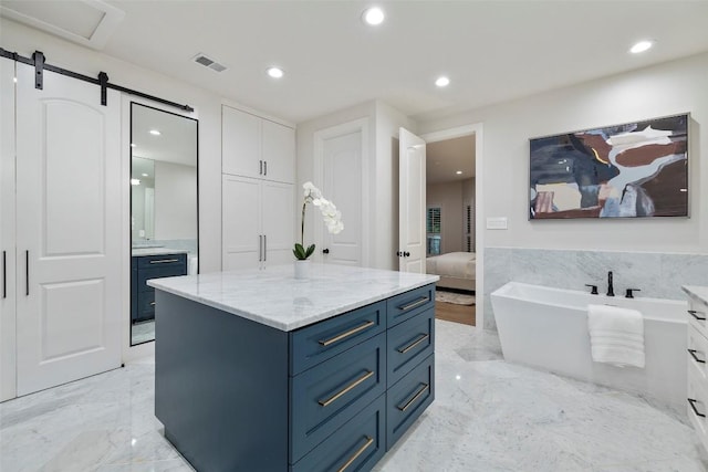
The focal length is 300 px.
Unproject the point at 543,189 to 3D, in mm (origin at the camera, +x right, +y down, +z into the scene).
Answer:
(1926, -472, 3062)

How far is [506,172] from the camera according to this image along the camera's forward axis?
3311 millimetres

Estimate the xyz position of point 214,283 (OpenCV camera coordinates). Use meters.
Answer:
(-0.76, 0.26, 1.64)

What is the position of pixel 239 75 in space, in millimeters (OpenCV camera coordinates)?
(-1069, -1497, 2816)

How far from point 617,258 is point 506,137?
62.1 inches

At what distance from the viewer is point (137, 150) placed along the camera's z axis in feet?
8.74

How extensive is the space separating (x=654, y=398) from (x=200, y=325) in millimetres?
2909

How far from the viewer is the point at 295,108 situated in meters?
3.58

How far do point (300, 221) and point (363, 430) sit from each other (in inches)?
118

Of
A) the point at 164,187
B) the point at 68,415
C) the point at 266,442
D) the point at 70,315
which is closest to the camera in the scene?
the point at 266,442

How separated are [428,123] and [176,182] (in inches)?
118

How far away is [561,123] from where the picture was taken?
2986 millimetres

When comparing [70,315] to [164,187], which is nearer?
[70,315]

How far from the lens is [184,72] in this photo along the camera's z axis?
276 cm

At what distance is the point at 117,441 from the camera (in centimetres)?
163

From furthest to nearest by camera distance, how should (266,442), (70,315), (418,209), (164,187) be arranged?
(418,209), (164,187), (70,315), (266,442)

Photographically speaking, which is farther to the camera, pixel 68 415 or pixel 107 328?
pixel 107 328

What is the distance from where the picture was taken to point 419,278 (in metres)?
1.83

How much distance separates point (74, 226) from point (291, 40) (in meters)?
2.17

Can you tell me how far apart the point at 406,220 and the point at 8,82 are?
3.32 metres

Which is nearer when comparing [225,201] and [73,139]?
[73,139]

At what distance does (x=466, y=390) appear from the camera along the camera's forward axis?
7.15 feet

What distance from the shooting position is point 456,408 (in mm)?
1958
